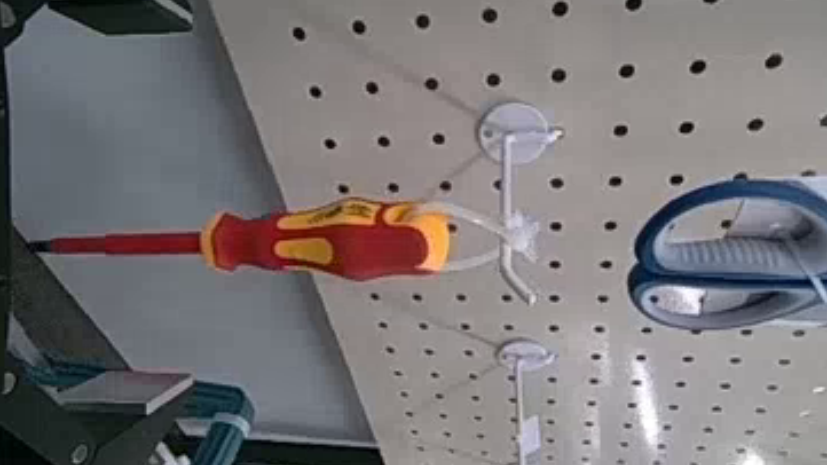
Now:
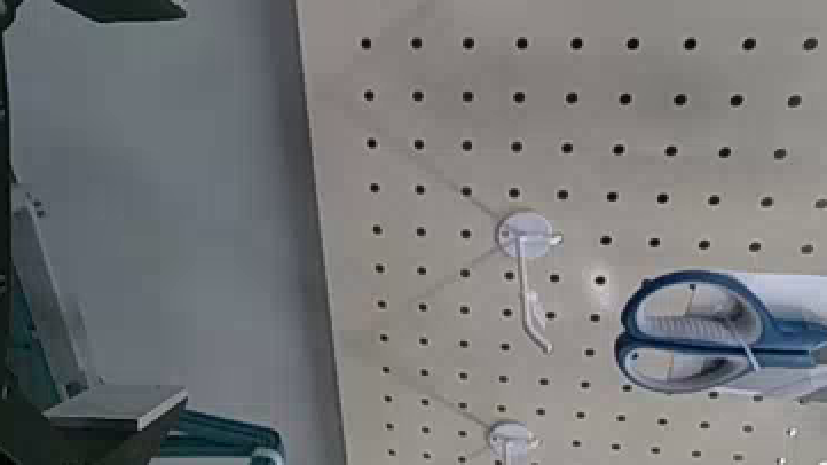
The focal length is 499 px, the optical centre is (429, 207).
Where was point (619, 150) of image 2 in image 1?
[634, 3]
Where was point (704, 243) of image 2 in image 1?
[756, 123]
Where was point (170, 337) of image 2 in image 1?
[151, 274]
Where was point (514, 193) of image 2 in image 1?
[493, 80]
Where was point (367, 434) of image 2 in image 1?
[369, 359]
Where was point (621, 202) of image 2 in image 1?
[640, 78]
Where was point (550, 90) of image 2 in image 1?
out of view
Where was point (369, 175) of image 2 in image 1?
[305, 76]
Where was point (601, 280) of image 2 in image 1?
[616, 181]
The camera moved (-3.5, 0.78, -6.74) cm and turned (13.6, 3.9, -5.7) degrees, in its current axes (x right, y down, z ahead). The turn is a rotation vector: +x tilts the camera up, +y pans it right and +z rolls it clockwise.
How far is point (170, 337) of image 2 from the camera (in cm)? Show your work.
Match in image 1: (151, 274)
Lens distortion: small
Without the rotation = (151, 274) rotated by (-13.6, -3.9, 5.7) degrees = (74, 373)
Parallax in x = 74 − 170 = -96 px
Pixels from centre = 74 − 429 = -355 px
Depth = (focal length × move right − pixels from centre × move ahead) / parallax = (499 × (-3.5) − (-355) × (-6.74)) / (-96) = (-1746.5 − 2392.7) / (-96) = -4139.2 / (-96) = 43.1 cm
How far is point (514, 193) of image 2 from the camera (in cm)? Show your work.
Match in image 1: (493, 80)
Lens distortion: small
Without the rotation = (493, 80) rotated by (-13.6, -3.9, 5.7) degrees = (463, 206)
Parallax in x = 463 − 514 = -51 px
Pixels from centre = 463 − 429 = 34 px
Depth = (focal length × move right − pixels from centre × move ahead) / parallax = (499 × (-3.5) − 34 × (-6.74)) / (-51) = (-1746.5 − (-229.16)) / (-51) = -1517.34 / (-51) = 29.8 cm
